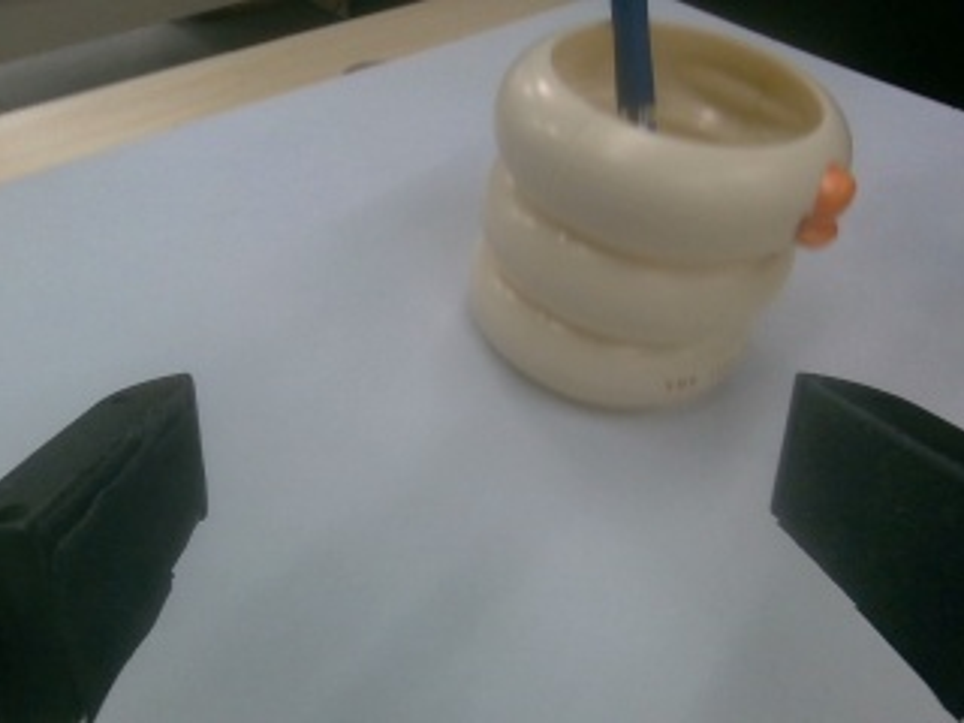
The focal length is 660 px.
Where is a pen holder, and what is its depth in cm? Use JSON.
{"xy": [649, 221], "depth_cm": 16.7}
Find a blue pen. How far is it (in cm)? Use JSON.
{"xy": [631, 40], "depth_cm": 19.7}
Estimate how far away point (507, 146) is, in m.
0.186
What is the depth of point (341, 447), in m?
0.212
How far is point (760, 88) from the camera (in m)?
0.211
